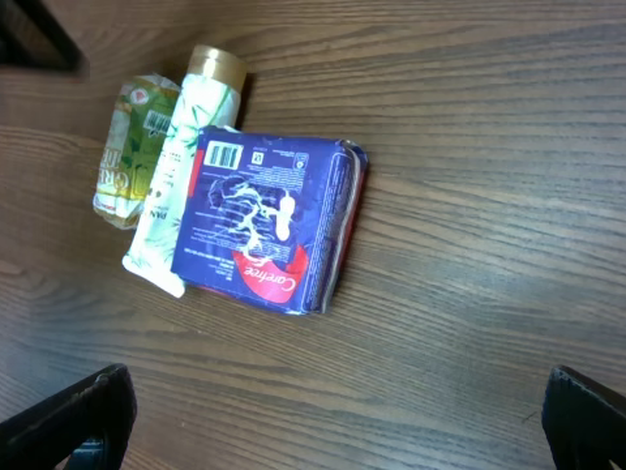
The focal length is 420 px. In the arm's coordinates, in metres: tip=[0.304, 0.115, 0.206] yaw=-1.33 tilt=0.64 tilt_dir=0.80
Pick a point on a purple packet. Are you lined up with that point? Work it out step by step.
Purple packet: pixel (275, 184)
Going straight down, the gripper lands at: (452, 313)
Error right in the image ≈ -0.110 m
Error up in the image ≈ 0.088 m
Image right, in the arm's axes = (cos(yaw), sin(yaw)) = (cos(-1.33), sin(-1.33)) = (0.238, -0.971)
Image up, in the arm's axes = (-sin(yaw), cos(yaw)) = (0.971, 0.238)
Move = error right × image right + error up × image up = -0.110 × (0.238, -0.971) + 0.088 × (0.971, 0.238) = (0.059, 0.128) m
Target = tip + move = (0.304, 0.115) + (0.059, 0.128) = (0.363, 0.243) m
Distance to move = √(0.059² + 0.128²) = 0.141 m
Lined up (within 0.02 m)? 0.141 ≥ 0.02, so no
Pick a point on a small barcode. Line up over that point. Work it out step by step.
Small barcode: pixel (223, 156)
Going straight down, the gripper lands at: (452, 313)
Error right in the image ≈ -0.155 m
Error up in the image ≈ 0.112 m
Image right, in the arm's axes = (cos(yaw), sin(yaw)) = (cos(-1.33), sin(-1.33)) = (0.238, -0.971)
Image up, in the arm's axes = (-sin(yaw), cos(yaw)) = (0.971, 0.238)
Move = error right × image right + error up × image up = -0.155 × (0.238, -0.971) + 0.112 × (0.971, 0.238) = (0.072, 0.177) m
Target = tip + move = (0.304, 0.115) + (0.072, 0.177) = (0.376, 0.292) m
Distance to move = √(0.072² + 0.177²) = 0.191 m
Lined up to begin with (within 0.02 m)? 0.191 ≥ 0.02, so no
